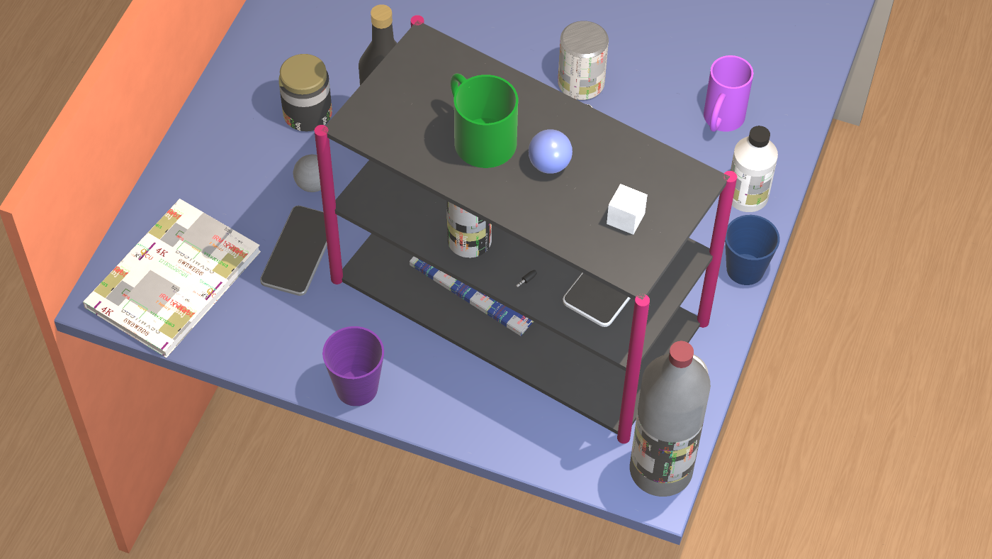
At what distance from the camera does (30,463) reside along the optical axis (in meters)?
3.506

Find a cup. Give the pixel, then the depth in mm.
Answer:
(750, 247), 2840 mm

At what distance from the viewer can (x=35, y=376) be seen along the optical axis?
3608 millimetres

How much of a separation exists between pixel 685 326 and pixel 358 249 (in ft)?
1.621

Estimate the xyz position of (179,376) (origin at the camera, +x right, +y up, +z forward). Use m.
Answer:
(-0.555, -0.170, 3.376)

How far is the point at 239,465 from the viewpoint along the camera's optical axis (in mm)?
3508

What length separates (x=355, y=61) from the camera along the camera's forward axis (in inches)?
120.17

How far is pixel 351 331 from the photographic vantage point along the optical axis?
105.09 inches

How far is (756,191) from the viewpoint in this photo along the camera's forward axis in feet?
9.363

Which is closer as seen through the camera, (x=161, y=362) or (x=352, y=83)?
(x=161, y=362)

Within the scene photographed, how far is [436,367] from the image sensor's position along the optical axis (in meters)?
2.743

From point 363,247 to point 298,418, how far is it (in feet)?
2.621

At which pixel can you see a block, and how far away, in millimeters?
(626, 208), 2412 millimeters

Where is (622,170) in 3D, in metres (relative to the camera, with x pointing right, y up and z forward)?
(0.164, 0.141, 2.497)

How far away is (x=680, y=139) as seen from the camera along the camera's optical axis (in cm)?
297.3

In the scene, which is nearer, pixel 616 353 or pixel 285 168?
pixel 616 353

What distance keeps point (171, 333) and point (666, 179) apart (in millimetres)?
760

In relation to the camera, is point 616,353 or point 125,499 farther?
point 125,499

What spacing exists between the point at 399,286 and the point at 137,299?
380 millimetres
